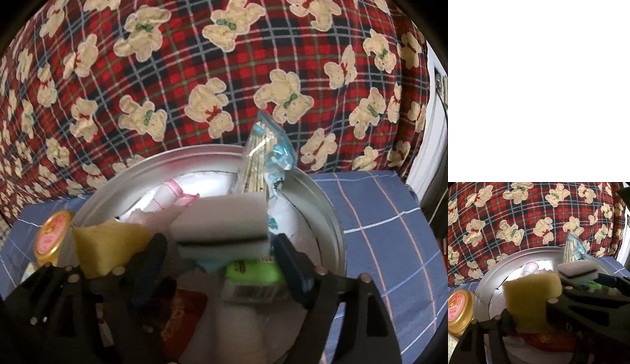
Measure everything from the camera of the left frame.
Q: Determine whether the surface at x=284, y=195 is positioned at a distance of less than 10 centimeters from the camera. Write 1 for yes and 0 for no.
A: 0
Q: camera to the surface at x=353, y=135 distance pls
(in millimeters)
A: about 198 millimeters
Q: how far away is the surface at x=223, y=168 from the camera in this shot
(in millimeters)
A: about 234 millimeters
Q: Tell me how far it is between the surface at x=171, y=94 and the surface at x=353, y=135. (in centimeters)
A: about 27.3 centimeters
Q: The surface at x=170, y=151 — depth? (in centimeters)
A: about 22.4 centimeters
